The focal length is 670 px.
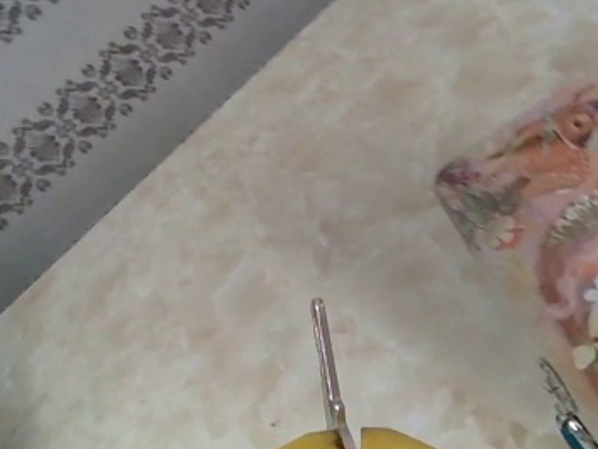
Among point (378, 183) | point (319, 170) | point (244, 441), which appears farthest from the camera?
point (319, 170)

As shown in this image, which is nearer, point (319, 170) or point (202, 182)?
point (319, 170)

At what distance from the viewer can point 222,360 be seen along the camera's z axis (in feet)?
1.461

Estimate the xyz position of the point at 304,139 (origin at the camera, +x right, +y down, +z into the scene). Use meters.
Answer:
(0.005, -0.072, 0.569)

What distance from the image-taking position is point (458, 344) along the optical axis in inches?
13.60

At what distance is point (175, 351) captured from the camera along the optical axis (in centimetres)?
48.0

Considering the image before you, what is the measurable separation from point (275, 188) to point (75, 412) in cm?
22.6

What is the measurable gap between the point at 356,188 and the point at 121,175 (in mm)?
369

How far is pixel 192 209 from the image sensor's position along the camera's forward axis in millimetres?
601

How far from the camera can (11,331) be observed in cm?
64.3

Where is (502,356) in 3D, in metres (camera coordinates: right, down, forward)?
(0.101, 0.066, 0.326)

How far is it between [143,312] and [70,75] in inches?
11.88

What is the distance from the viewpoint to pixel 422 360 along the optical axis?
13.89 inches

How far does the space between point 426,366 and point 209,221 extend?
276 millimetres

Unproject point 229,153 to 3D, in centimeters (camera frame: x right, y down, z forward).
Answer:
(-6.4, -6.7, 62.9)

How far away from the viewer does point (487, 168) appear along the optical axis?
291mm

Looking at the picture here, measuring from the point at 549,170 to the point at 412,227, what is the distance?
15.7 cm

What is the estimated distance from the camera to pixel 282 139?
59.0 cm

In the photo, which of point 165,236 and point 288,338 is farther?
point 165,236

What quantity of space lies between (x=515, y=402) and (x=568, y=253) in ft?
0.325

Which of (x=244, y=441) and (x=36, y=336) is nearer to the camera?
(x=244, y=441)

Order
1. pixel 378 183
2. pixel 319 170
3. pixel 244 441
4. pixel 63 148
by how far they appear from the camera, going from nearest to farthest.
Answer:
pixel 244 441 → pixel 378 183 → pixel 319 170 → pixel 63 148

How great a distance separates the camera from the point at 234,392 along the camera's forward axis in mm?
419
